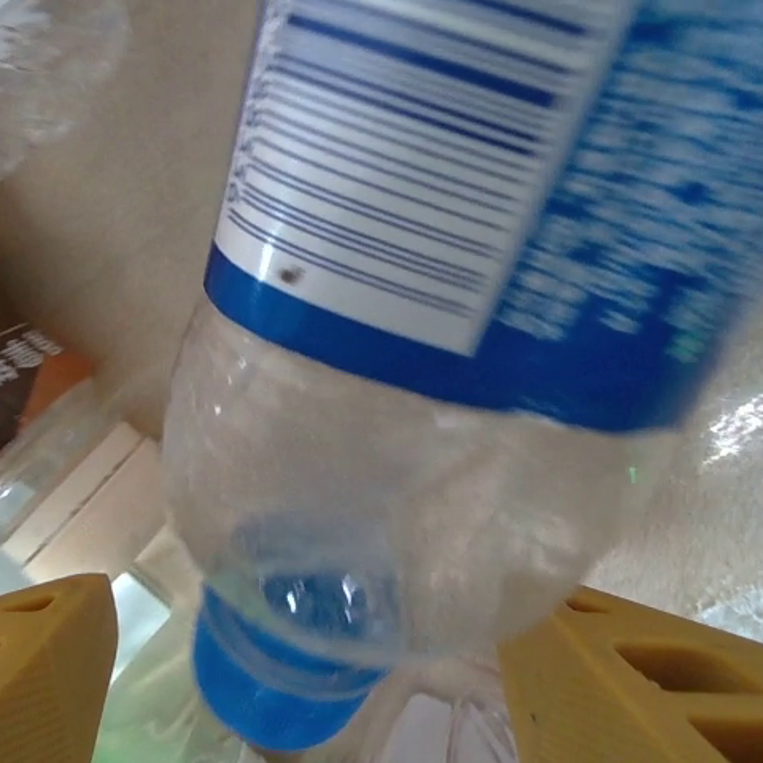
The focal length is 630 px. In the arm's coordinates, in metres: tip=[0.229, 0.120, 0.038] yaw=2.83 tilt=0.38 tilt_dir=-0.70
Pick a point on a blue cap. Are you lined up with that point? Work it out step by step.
Blue cap: pixel (283, 698)
Spot straight below the gripper: (307, 603)
Offset right in the picture ~ 0.003 m
Offset up in the picture ~ -0.001 m
Picture right, in the arm's axes = (cos(yaw), sin(yaw)) = (cos(2.83), sin(2.83)) = (-0.952, 0.307)
Picture up, in the arm's axes = (-sin(yaw), cos(yaw)) = (-0.307, -0.952)
Move = offset right * picture right + offset up * picture up = 0.003 * (-0.952, 0.307) + (-0.001) * (-0.307, -0.952) = (-0.003, 0.002) m
Target = tip + move = (0.229, 0.120) + (-0.003, 0.002) = (0.226, 0.122) m
Distance to move = sqrt((-0.003)**2 + 0.002**2) = 0.004 m
Lined up (within 0.02 m)? 0.004 < 0.02, so yes
